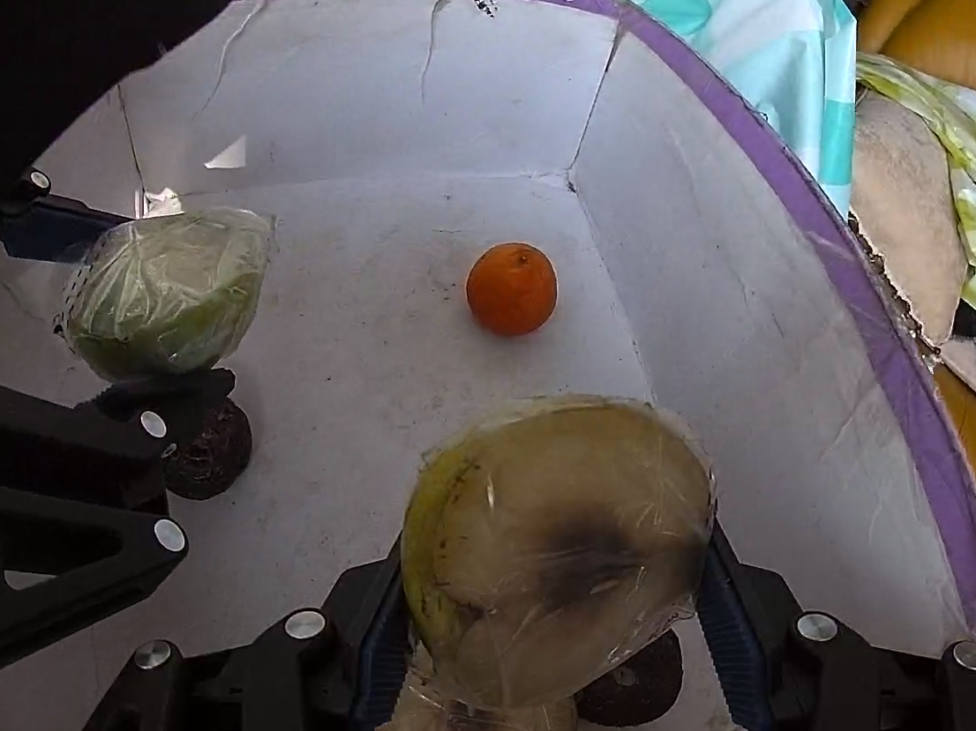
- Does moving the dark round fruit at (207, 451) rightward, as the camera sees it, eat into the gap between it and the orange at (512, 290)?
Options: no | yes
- yes
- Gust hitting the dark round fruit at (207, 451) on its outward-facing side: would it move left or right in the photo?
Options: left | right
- right
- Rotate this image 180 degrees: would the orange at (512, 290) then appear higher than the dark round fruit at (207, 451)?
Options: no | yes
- no
